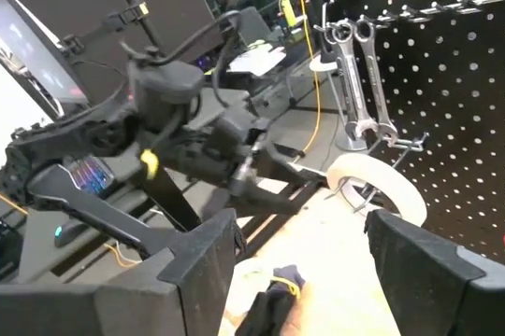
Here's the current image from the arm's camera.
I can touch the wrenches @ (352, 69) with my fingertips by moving 2.5 inches right, 1.7 inches up and 8.4 inches forward.
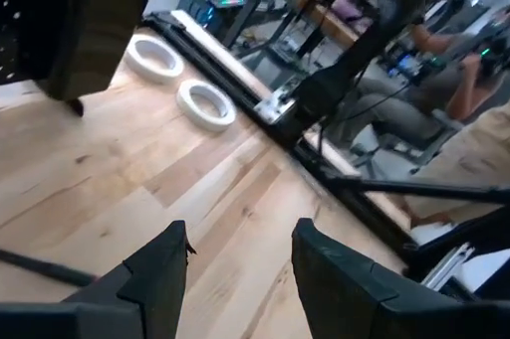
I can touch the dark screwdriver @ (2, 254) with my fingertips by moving 7.7 inches left, 4.0 inches down and 5.8 inches forward.
